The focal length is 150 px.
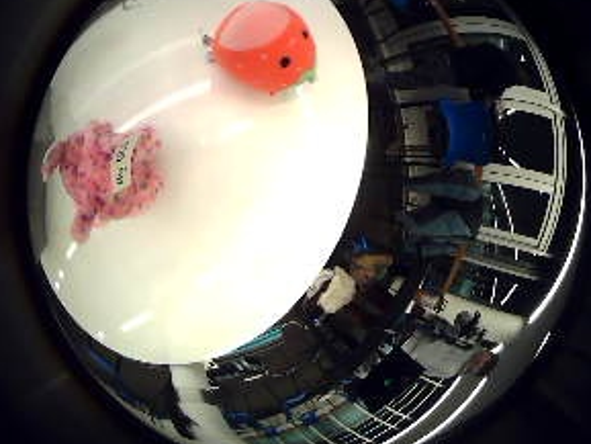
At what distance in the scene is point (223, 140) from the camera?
16.5cm

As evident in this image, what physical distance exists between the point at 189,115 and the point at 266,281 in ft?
0.895

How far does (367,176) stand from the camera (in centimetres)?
142.1

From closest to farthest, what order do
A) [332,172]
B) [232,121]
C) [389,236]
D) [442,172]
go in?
[232,121] → [332,172] → [442,172] → [389,236]

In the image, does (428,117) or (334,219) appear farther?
(428,117)

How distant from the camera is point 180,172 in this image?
0.506ft

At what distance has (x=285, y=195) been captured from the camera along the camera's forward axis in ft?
0.756

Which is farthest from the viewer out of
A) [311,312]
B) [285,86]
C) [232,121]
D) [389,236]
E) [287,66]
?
[389,236]

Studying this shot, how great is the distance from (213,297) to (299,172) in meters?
0.245

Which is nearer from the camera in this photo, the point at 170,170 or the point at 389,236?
the point at 170,170

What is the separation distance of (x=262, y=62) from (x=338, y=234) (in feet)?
1.002

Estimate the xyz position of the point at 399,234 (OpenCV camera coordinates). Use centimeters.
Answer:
(168.0, 25.8, 218.4)

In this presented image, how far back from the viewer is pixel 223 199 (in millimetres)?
190

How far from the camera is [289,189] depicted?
0.230 metres

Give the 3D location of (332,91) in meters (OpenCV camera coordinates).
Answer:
(0.064, -0.232, 0.206)

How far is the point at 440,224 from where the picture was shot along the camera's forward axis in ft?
2.623

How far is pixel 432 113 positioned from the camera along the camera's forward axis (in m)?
1.175

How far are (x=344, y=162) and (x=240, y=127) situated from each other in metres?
0.195

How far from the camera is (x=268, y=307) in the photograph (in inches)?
11.16

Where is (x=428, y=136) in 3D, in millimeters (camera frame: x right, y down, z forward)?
(1836, -1098, 1408)

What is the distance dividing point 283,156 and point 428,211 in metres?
1.272

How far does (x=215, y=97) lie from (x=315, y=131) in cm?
16.0

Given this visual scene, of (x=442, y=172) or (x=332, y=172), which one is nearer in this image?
(x=332, y=172)
